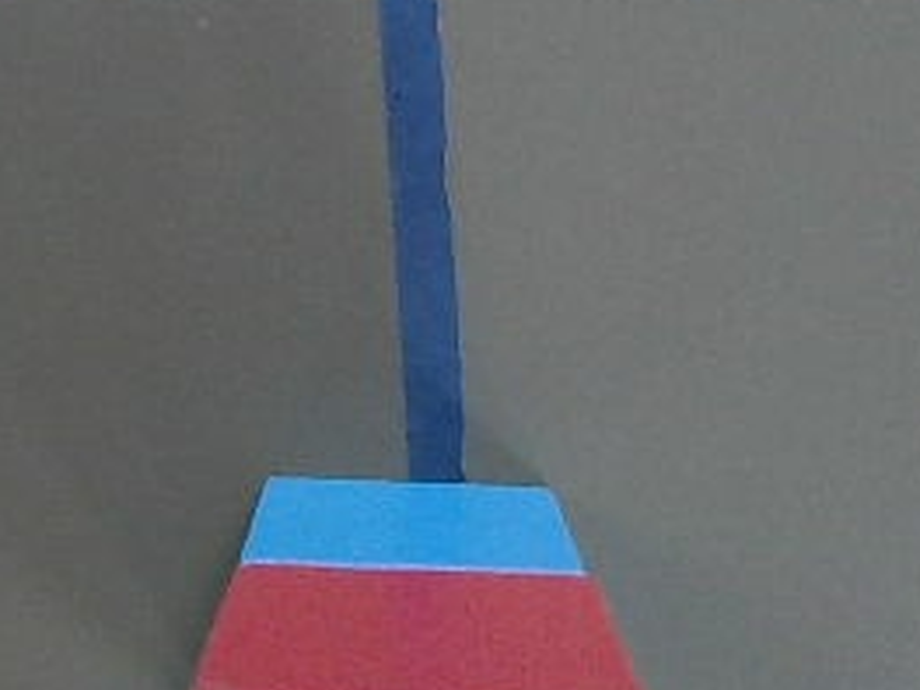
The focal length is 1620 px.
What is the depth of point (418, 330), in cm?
27.3
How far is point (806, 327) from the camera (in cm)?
27.5
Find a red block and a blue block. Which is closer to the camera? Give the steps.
Red block: pixel (320, 653), depth ≈ 19.6 cm
Blue block: pixel (498, 513), depth ≈ 25.3 cm
Comparison: 19.6 < 25.3
Closer to the camera: red block
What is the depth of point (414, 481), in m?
0.274
